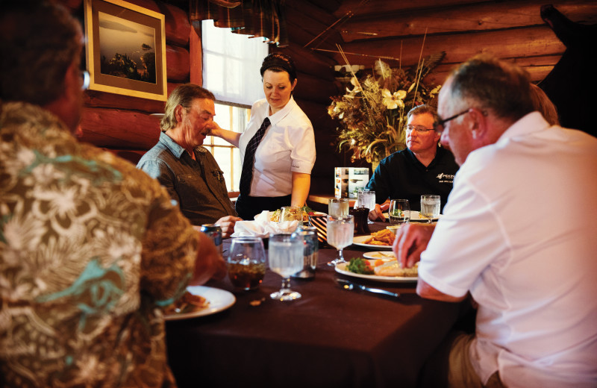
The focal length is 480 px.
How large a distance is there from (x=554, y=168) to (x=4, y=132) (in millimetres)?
1224

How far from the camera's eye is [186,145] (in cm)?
281

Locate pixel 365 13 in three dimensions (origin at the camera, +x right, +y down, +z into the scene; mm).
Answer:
(768, -2080, 5566)

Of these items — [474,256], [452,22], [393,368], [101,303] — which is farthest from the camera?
[452,22]

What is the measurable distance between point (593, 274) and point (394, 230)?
1.03 metres

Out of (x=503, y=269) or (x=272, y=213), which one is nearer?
(x=503, y=269)

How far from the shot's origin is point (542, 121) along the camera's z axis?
1311 millimetres

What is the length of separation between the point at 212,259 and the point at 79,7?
2.36m

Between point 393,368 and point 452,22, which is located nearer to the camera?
point 393,368

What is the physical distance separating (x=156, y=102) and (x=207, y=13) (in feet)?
2.61

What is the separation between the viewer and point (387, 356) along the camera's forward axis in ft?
3.33

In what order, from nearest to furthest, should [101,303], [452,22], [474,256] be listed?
[101,303]
[474,256]
[452,22]

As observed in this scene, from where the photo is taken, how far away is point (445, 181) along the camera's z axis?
350 cm

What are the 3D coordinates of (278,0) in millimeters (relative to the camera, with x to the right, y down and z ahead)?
(-173, -1690, 4227)

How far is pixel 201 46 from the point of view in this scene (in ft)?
13.2

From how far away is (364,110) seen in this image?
14.9ft

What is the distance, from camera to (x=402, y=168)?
3602 mm

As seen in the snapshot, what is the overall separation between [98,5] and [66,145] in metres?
2.51

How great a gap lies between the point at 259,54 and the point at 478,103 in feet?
12.1

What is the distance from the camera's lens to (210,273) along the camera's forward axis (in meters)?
1.23

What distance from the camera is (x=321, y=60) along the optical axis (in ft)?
18.3

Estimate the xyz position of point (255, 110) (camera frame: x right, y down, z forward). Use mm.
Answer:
(-325, -631, 3672)

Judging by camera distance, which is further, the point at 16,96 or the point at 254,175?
the point at 254,175
